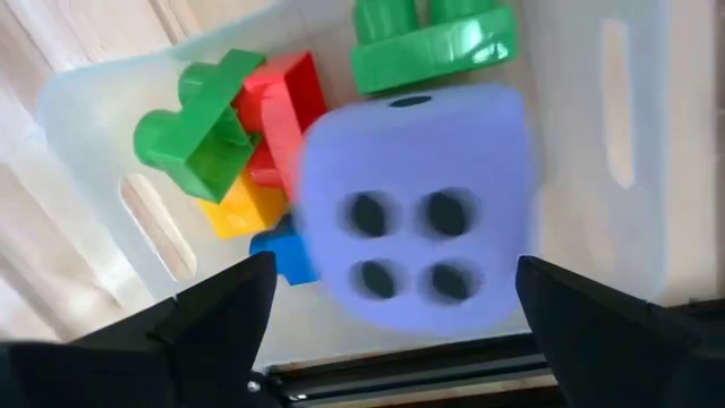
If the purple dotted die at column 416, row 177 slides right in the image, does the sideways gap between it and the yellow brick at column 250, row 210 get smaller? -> no
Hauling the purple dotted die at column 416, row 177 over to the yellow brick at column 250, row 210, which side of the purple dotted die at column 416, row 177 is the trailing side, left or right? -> right
